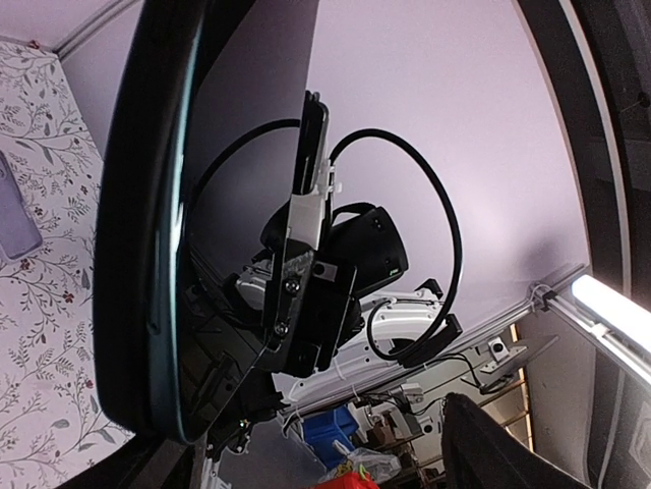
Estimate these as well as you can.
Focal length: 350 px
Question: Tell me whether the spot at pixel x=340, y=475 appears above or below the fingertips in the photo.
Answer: The spot at pixel x=340, y=475 appears below the fingertips in the photo.

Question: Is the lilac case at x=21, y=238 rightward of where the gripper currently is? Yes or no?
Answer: No

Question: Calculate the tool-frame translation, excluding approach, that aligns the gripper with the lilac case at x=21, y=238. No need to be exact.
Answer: To center the lilac case at x=21, y=238 on the tool axis, the gripper moves 37 centimeters to the left and 5 centimeters down.

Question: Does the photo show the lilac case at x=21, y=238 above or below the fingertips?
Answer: In the photo, the lilac case at x=21, y=238 is above the fingertips.

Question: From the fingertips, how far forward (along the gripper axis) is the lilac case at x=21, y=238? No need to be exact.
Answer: For the fingertips to be even with the lilac case at x=21, y=238, the arm must advance 22 centimeters.

